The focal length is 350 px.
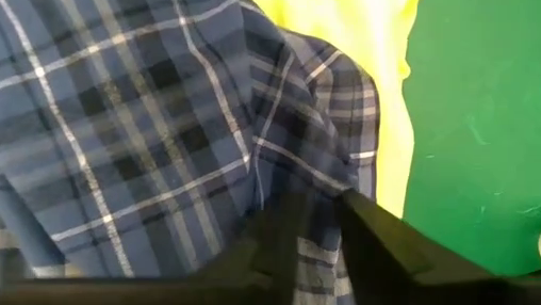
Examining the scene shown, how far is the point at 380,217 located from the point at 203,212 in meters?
0.047

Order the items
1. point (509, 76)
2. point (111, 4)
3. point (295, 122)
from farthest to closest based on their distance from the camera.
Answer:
1. point (509, 76)
2. point (295, 122)
3. point (111, 4)

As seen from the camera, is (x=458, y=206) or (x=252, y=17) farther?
(x=458, y=206)

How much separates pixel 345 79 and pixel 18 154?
97mm

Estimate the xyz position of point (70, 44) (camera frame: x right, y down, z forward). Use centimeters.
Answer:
(-4.8, -2.6, 8.4)

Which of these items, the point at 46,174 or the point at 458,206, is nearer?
the point at 46,174

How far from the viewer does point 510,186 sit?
20.7 centimetres

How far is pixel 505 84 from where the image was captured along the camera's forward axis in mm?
187

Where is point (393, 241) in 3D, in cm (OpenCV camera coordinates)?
(2.7, 1.9, 7.3)

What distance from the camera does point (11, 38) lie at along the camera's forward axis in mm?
83

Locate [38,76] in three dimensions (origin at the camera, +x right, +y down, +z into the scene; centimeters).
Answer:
(-5.6, -1.8, 8.5)

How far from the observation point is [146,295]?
1.35 inches

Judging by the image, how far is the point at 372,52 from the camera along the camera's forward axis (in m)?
0.128

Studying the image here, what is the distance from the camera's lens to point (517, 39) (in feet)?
0.588

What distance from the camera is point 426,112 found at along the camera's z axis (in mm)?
193

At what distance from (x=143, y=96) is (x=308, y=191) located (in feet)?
0.181

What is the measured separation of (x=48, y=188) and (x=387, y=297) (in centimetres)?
8.5

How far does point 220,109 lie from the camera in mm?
93

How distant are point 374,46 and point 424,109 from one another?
8.3cm

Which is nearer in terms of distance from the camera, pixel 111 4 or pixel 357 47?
pixel 111 4

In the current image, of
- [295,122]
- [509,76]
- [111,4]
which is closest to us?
[111,4]

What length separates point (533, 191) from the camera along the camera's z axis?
0.208m

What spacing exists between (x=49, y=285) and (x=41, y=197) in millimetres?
63
